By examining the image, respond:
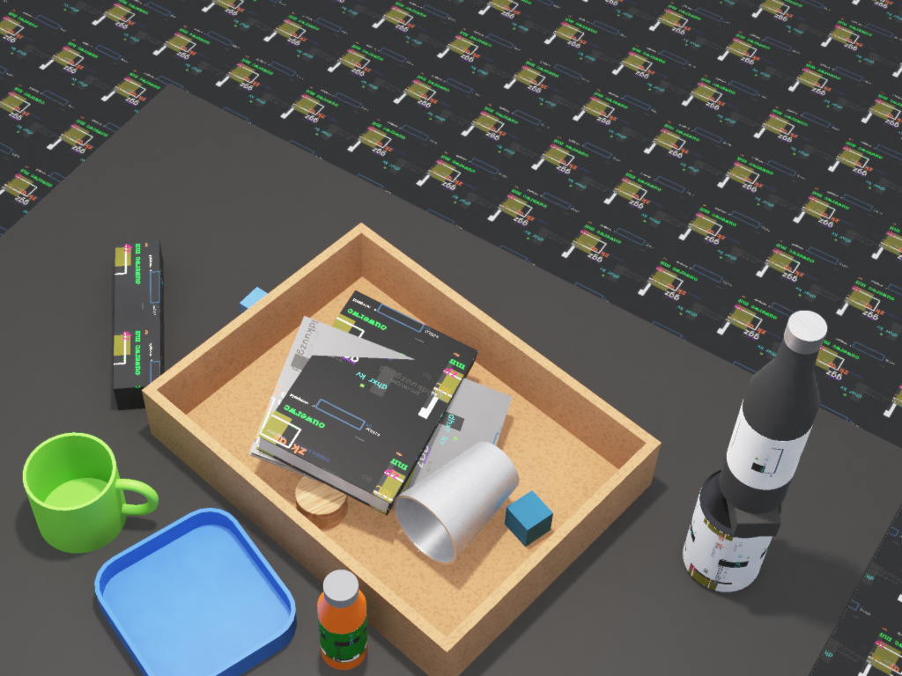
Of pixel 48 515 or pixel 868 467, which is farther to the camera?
pixel 868 467

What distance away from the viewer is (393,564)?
1488 mm

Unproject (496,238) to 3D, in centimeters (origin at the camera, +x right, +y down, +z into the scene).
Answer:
(8.5, -18.8, 295.6)

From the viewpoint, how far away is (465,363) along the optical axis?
5.132ft

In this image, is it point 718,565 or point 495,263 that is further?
point 495,263

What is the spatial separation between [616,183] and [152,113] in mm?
1379

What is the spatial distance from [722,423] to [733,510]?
223 mm

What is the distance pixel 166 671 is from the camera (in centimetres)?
141.5

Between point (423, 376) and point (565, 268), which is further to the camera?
point (565, 268)

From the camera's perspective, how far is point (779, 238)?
2.977 metres

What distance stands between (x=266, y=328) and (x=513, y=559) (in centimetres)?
35.0

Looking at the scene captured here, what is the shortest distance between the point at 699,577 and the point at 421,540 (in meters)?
0.264

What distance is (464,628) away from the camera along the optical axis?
4.494ft

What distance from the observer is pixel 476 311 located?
5.200 feet

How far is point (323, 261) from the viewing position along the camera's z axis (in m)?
1.619

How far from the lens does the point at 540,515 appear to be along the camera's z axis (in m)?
1.489

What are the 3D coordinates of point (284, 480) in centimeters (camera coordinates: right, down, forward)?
(-16.3, 13.9, 154.1)
